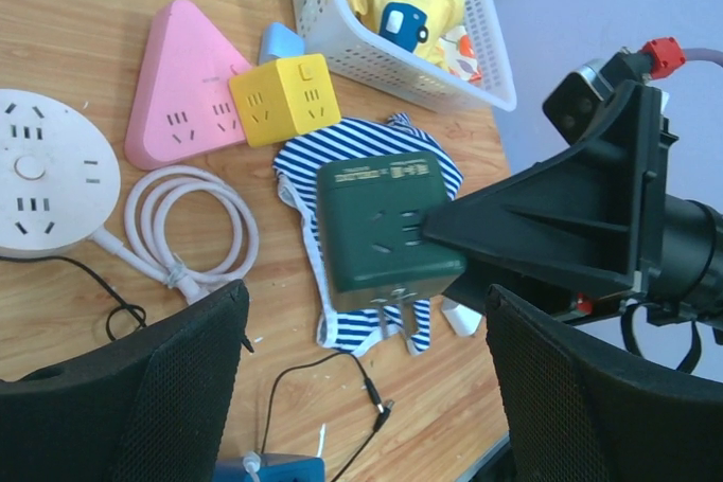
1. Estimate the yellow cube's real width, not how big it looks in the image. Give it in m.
0.080 metres
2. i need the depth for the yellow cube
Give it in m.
0.347 metres
